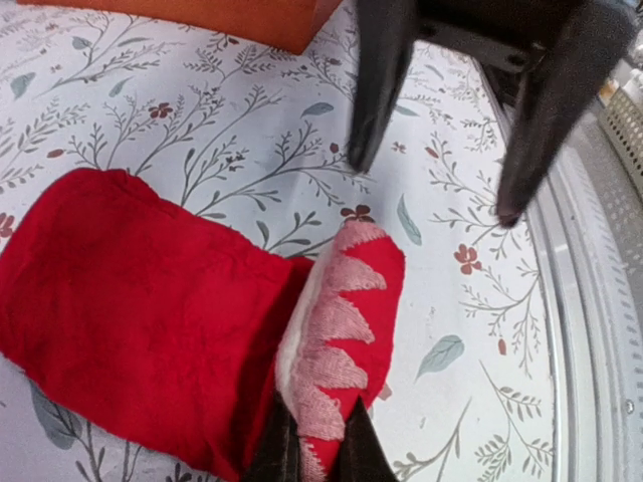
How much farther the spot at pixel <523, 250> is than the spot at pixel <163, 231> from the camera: 70 mm.
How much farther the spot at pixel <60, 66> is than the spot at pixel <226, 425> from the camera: 79 mm.
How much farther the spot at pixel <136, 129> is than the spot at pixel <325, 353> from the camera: 73 mm.
